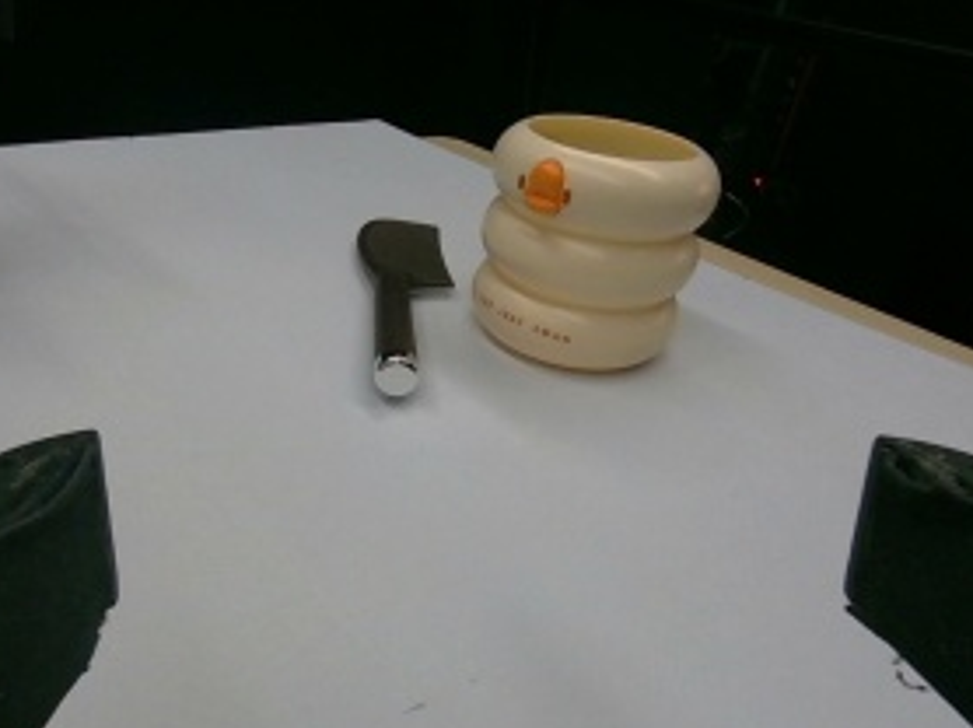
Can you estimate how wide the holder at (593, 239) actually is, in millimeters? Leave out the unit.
94
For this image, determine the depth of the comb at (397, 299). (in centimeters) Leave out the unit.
37.4
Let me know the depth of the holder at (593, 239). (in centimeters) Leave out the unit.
31.9
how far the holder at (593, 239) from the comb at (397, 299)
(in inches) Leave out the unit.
4.0
